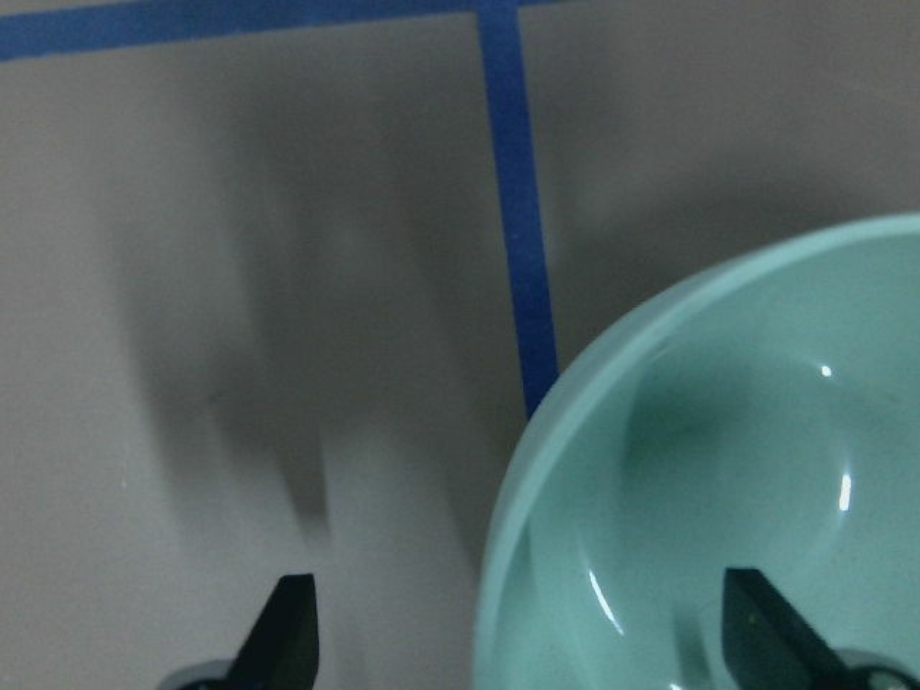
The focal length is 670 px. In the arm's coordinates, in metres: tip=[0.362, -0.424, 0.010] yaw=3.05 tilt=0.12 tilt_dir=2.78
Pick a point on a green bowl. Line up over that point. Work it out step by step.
Green bowl: pixel (736, 427)
Spot straight below the gripper: (508, 568)
Offset right in the picture ≈ 0.061 m
Offset up in the picture ≈ 0.034 m
Picture right, in the arm's axes = (cos(yaw), sin(yaw)) = (cos(3.05), sin(3.05)) = (-0.996, 0.091)
Picture up, in the arm's axes = (-sin(yaw), cos(yaw)) = (-0.091, -0.996)
Move = offset right × picture right + offset up × picture up = 0.061 × (-0.996, 0.091) + 0.034 × (-0.091, -0.996) = (-0.064, -0.028) m
New position = tip + move = (0.362, -0.424) + (-0.064, -0.028) = (0.298, -0.452) m
Length of the move = √((-0.064)² + (-0.028)²) = 0.070 m
Lined up already (within 0.02 m)? 0.070 ≥ 0.02, so no
